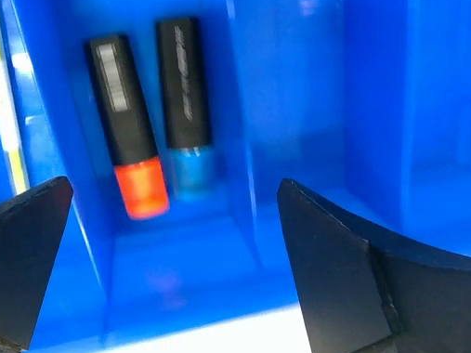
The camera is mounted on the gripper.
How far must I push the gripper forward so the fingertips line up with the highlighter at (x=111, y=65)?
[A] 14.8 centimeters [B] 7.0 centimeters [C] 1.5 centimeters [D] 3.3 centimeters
[B] 7.0 centimeters
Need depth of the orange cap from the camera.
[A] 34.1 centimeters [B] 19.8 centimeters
[B] 19.8 centimeters
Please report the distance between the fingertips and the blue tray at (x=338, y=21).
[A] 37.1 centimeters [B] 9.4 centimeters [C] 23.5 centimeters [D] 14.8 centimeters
[D] 14.8 centimeters
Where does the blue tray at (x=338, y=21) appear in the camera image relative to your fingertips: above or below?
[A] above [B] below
[A] above
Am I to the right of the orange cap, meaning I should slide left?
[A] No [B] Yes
[B] Yes
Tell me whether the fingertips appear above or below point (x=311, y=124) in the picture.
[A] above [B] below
[B] below
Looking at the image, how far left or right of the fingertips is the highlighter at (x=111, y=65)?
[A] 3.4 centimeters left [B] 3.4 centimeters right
[A] 3.4 centimeters left
